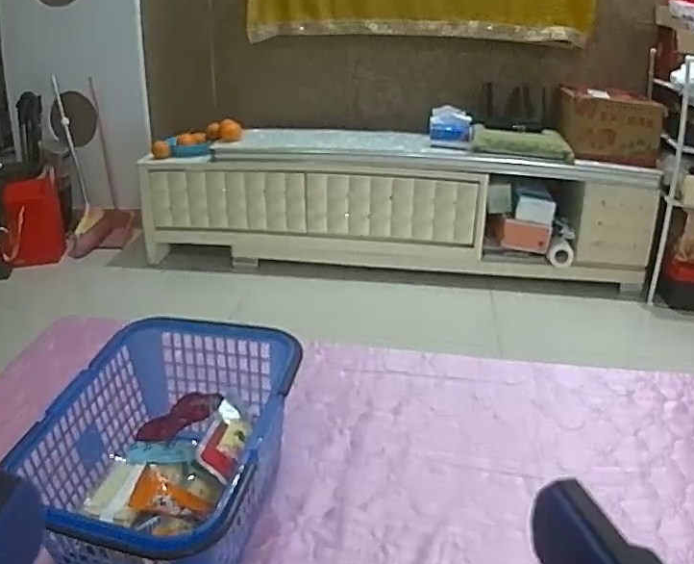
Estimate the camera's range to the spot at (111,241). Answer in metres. 2.22
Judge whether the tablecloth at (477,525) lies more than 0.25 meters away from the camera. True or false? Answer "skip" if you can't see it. True
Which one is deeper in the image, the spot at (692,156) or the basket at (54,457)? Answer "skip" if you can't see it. spot at (692,156)
